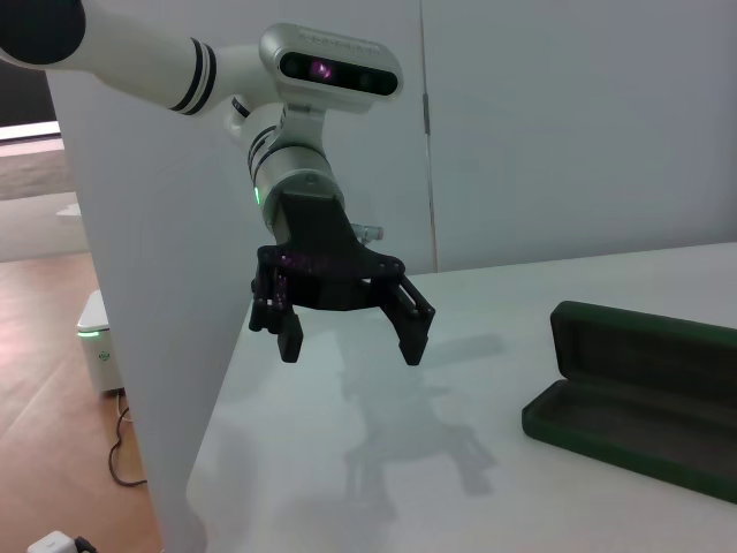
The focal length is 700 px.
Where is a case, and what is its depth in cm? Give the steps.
Position in the image: (643, 403)
Endpoints: (626, 468), (671, 318)
Apparent size = √((671 - 626)² + (468 - 318)²) = 157 px
Actual size ≈ 11.2 cm
Distance = focal length · actual size / apparent size = 700 · 11.2 / 157 = 49.9 cm
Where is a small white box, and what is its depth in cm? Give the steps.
Position in the image: (93, 328)
Endpoints: (87, 303), (108, 390)
Apparent size = √((108 - 87)² + (390 - 303)²) = 89 px
Actual size ≈ 29.7 cm
Distance = focal length · actual size / apparent size = 700 · 29.7 / 89 = 233.6 cm
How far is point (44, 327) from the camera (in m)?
2.708
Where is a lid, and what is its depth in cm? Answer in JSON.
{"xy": [607, 345], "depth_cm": 52.1}
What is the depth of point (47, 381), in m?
2.290
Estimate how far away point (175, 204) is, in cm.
81.5
